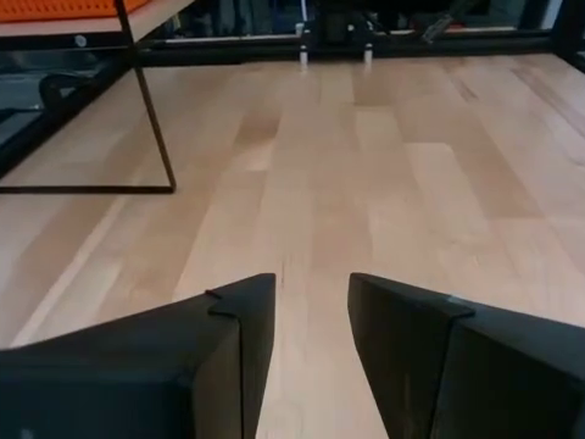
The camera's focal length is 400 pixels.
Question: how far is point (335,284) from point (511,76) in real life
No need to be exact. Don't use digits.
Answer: fifty-six centimetres

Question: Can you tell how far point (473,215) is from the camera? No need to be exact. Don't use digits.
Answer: thirty-five centimetres

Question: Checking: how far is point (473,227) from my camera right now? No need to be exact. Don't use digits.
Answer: thirty-three centimetres

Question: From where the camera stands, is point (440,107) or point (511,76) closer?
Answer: point (440,107)

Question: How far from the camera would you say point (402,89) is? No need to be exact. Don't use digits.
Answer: sixty-two centimetres

